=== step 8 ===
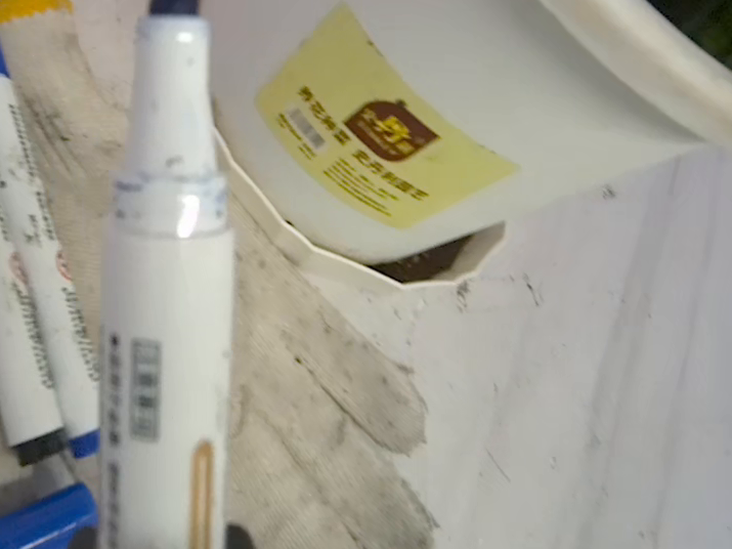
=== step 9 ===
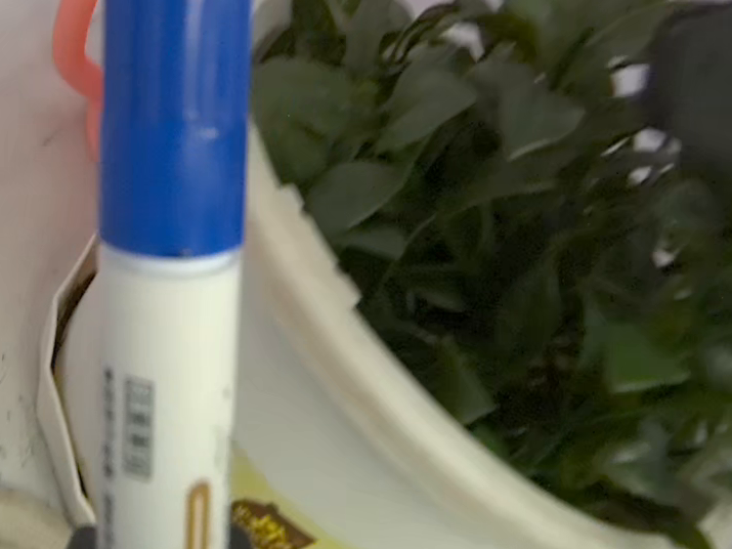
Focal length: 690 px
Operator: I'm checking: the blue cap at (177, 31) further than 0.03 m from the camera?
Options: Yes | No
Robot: Yes
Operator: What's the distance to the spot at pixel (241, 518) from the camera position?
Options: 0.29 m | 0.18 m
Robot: 0.18 m
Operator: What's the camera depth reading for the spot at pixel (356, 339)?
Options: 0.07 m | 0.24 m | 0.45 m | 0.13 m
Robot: 0.13 m
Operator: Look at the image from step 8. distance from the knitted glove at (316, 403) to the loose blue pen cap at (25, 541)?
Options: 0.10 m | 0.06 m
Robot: 0.10 m
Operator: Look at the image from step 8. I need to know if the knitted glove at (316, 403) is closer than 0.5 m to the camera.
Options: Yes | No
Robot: Yes
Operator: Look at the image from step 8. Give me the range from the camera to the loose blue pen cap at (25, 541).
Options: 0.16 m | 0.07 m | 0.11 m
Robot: 0.16 m
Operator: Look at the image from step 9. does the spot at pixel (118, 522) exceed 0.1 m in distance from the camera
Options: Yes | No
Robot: No
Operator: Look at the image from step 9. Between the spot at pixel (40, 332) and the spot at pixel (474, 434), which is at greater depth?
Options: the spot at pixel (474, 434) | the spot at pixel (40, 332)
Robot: the spot at pixel (40, 332)
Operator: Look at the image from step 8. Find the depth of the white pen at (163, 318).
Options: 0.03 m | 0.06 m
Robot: 0.06 m
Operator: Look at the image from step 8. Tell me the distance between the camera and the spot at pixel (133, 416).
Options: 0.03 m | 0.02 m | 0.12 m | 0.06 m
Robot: 0.06 m
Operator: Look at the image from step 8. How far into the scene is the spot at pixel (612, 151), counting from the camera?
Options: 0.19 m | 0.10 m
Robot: 0.19 m
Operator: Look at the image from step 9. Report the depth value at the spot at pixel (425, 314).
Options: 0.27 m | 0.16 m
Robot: 0.16 m
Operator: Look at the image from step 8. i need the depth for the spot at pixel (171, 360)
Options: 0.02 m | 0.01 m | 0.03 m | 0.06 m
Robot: 0.06 m
